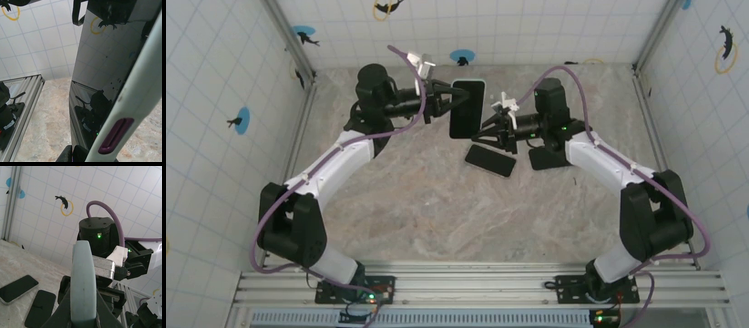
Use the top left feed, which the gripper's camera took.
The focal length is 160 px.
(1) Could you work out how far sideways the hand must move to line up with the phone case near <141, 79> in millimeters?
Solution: Right by 14mm.
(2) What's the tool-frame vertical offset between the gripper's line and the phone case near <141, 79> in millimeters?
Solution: Up by 58mm.
